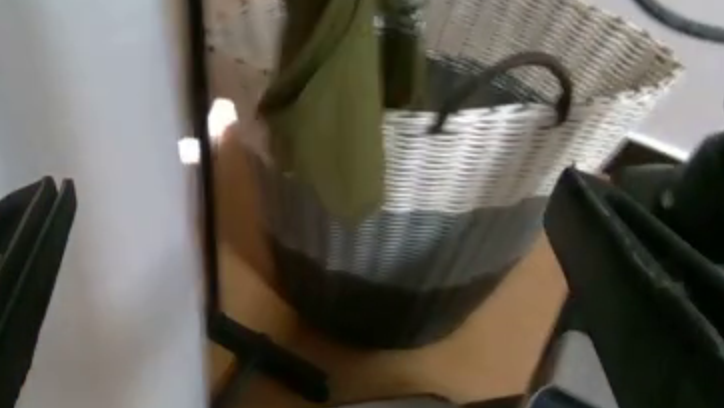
**Question:** Estimate the camera's range to the point at (x=261, y=361).
**Answer:** 931 millimetres

**Question:** What's the distance from my viewpoint to the point at (x=419, y=355)?
**Answer:** 994 millimetres

**Question:** How much distance separates the camera from the point at (x=585, y=57)?
**Answer:** 917 millimetres

**Question:** how far away is the point at (x=239, y=405) from the camera in this shot
**Answer:** 900 millimetres

**Question:** Find the depth of the point at (x=283, y=355).
**Answer:** 936 millimetres

**Question:** I need the actual distance from the point at (x=261, y=361) to the point at (x=419, y=355), not the on-screen one.
**Answer:** 238 millimetres

